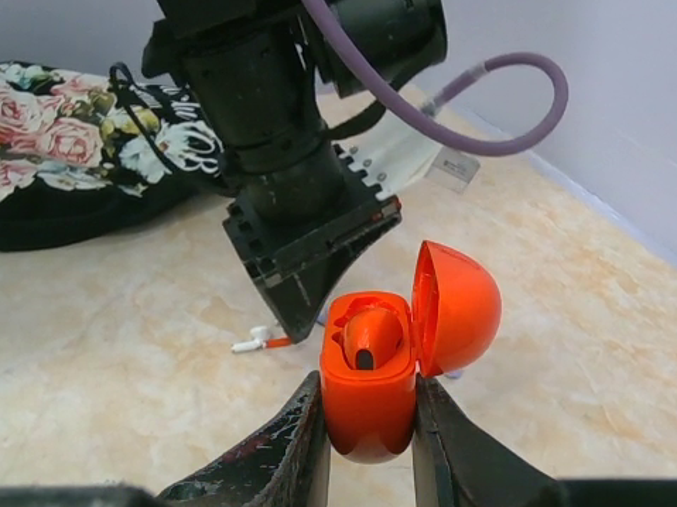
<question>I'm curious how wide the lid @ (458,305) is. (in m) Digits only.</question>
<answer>0.021</answer>
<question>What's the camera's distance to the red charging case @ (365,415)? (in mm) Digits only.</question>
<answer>113</answer>
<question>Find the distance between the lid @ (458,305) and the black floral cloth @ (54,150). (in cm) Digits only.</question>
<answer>51.2</answer>
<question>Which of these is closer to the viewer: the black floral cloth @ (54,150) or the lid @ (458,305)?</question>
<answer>lid</answer>
